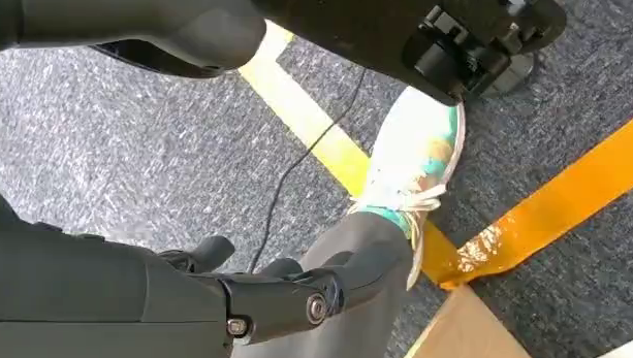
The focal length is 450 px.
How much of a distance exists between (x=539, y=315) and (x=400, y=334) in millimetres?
198

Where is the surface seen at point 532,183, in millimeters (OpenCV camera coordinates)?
(272, 6, 591)

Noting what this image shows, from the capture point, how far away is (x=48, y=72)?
1043mm

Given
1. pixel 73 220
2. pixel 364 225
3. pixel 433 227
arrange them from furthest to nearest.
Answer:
pixel 73 220
pixel 433 227
pixel 364 225

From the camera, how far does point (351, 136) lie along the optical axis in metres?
0.706

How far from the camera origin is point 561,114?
0.570 meters

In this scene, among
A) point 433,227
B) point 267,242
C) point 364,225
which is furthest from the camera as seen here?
point 267,242

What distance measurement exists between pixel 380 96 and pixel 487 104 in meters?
0.149

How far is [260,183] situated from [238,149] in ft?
0.253

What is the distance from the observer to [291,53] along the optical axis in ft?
2.421

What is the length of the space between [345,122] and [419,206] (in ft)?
0.692

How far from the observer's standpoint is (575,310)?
584mm

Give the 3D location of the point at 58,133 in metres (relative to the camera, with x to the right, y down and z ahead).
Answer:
(-0.635, -0.113, 1.049)

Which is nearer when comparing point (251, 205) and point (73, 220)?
point (251, 205)

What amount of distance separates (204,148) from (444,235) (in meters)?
0.461

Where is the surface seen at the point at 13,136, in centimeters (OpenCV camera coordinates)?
(-82.0, -11.6, 114.2)

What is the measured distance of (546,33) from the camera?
0.762ft

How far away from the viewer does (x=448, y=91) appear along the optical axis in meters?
0.240

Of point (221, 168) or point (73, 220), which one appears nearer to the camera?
point (221, 168)

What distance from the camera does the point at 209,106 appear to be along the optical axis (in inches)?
32.56

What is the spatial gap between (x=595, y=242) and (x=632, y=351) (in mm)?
128

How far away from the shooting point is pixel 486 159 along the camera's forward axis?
2.019ft

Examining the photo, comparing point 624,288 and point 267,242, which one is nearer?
point 624,288
